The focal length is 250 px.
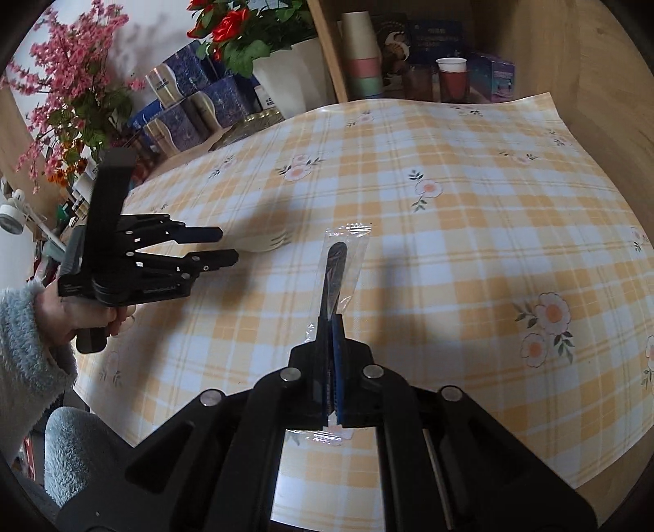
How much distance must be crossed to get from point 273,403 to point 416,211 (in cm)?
21.9

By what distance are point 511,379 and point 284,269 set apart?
212 mm

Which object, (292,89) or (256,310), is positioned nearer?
(256,310)

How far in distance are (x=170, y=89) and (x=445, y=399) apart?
916 millimetres

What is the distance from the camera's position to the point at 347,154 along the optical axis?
326mm

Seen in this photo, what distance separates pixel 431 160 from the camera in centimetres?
27.5

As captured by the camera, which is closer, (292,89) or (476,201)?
(476,201)

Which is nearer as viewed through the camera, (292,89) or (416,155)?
(416,155)

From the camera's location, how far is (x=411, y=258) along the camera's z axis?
20.6 cm

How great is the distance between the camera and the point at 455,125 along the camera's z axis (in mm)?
321

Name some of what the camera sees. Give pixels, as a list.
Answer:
- fluffy grey sleeve (29,348)
- clear plastic wrapper (339,266)

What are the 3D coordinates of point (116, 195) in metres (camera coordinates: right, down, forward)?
(-0.142, -0.045, 0.119)

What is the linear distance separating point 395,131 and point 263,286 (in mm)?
295

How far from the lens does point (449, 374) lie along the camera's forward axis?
5.66 inches

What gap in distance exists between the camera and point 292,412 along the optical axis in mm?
68

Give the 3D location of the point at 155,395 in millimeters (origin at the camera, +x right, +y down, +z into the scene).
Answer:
(-173, 133, 182)

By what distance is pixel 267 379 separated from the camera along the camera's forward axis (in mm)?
75

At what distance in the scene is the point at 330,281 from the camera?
0.141 metres
